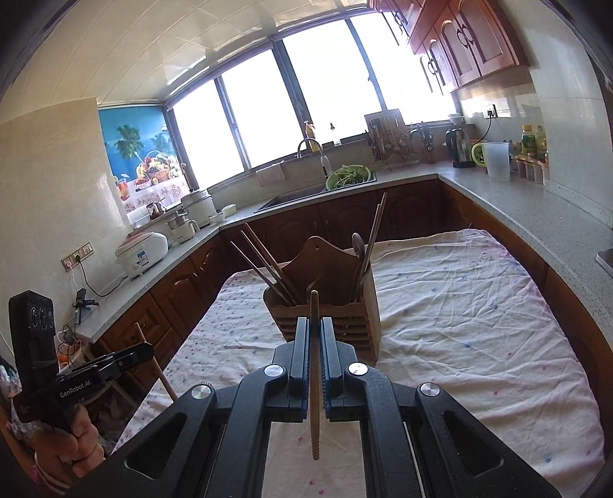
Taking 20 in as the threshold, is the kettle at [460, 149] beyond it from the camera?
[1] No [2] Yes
2
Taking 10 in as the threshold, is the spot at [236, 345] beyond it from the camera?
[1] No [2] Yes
2
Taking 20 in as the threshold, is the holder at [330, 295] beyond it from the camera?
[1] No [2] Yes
1
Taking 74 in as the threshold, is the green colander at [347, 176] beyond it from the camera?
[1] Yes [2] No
2
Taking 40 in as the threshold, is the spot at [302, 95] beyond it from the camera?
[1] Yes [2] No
1
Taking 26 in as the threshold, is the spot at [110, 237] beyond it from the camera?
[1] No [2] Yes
2
